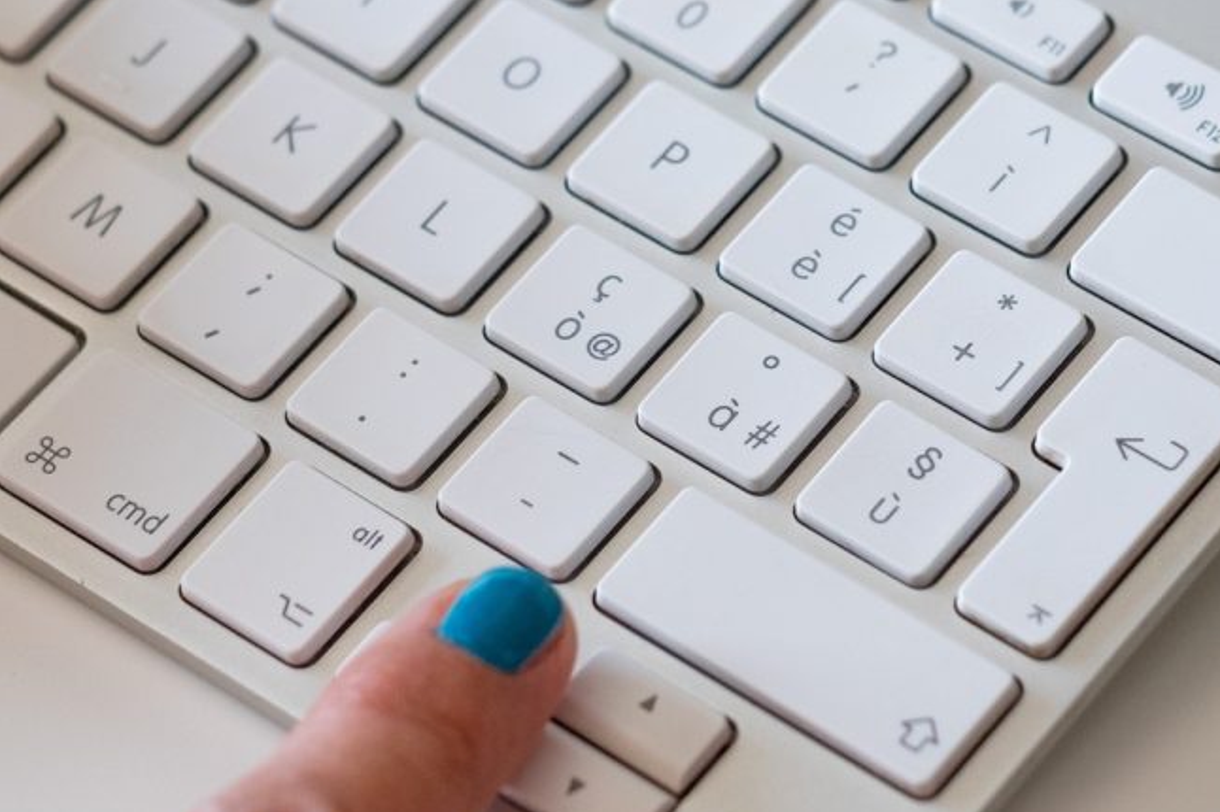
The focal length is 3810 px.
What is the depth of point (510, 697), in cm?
37.0
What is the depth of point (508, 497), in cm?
38.8
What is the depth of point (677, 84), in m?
0.41
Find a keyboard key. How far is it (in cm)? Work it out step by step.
Location: (807, 644)
Opposite edges: (633, 546), (977, 739)
Span in pixels = √((977 − 633)² + (739 − 546)²) = 394 px
Physical span ≈ 3.9 cm
Distance from the camera = focal length × physical span ÷ span in pixels = 3810 × 3.9 ÷ 394 = 37.7 cm
